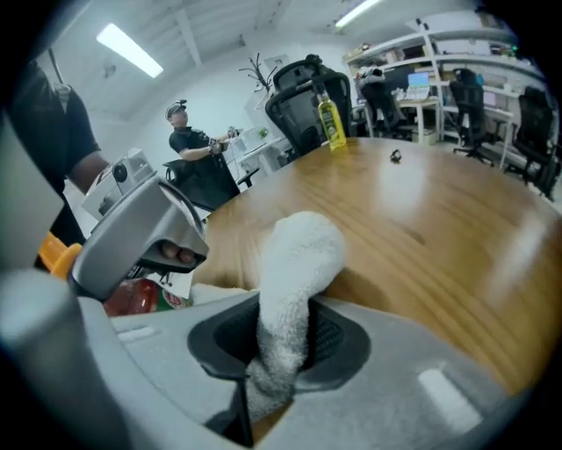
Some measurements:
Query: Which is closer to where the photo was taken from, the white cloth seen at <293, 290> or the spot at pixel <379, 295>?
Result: The white cloth seen at <293, 290>.
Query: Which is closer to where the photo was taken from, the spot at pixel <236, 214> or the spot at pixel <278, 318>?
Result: The spot at pixel <278, 318>.
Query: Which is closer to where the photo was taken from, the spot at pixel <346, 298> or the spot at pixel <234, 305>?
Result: The spot at pixel <234, 305>.
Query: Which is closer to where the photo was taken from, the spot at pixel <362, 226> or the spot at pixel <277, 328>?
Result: The spot at pixel <277, 328>.
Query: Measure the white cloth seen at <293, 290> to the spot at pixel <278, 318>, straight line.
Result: Approximately 2.2cm.
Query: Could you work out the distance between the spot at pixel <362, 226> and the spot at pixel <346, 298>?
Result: Approximately 9.2cm.
